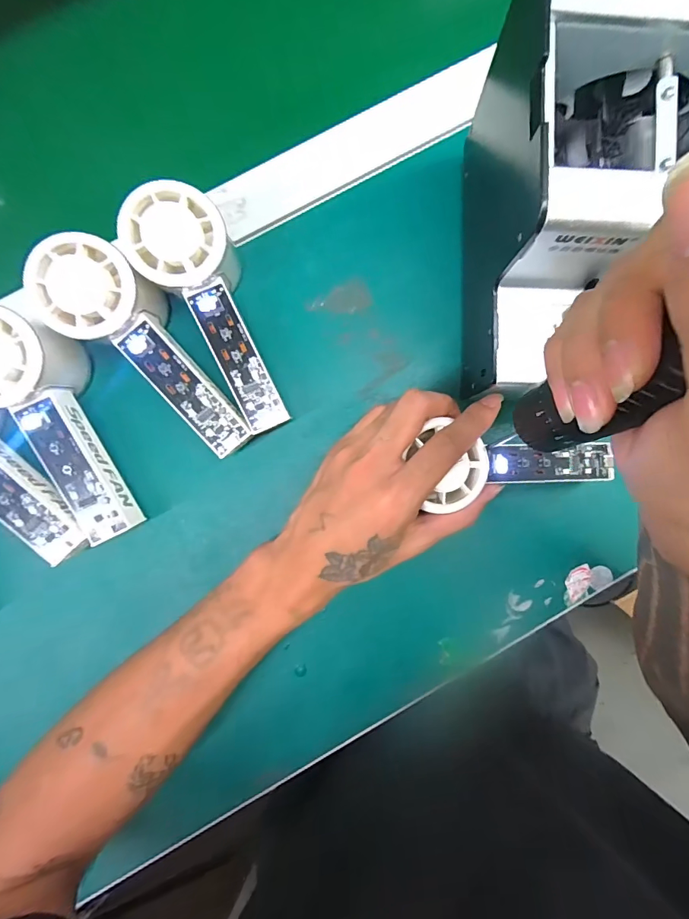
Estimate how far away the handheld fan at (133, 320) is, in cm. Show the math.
Opposite edges: (26, 259), (251, 432)
Physical size ≈ 18.2 cm
Apparent size = √((251 - 26)² + (432 - 259)²) = 284 px
Focal length ≈ 430 px
Distance from the camera = focal length · physical size / apparent size = 430 · 18.2 / 284 = 27.6 cm
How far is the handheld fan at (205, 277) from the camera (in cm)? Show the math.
Opposite edges: (129, 193), (291, 418)
Physical size ≈ 18.2 cm
Apparent size = √((291 - 129)² + (418 - 193)²) = 277 px
Distance from the camera = focal length · physical size / apparent size = 430 · 18.2 / 277 = 28.3 cm
